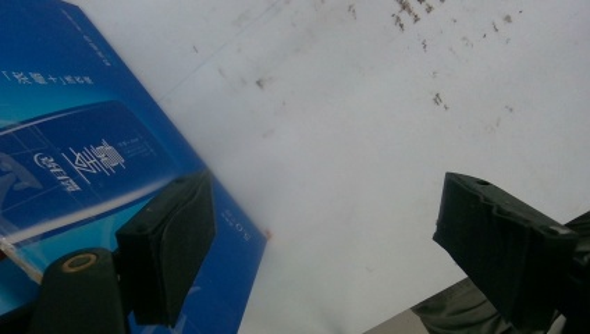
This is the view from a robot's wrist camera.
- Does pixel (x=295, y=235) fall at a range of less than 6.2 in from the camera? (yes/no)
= no
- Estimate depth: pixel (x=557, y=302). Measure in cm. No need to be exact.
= 7
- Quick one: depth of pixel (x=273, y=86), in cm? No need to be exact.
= 25
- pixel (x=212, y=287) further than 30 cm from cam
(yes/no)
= no
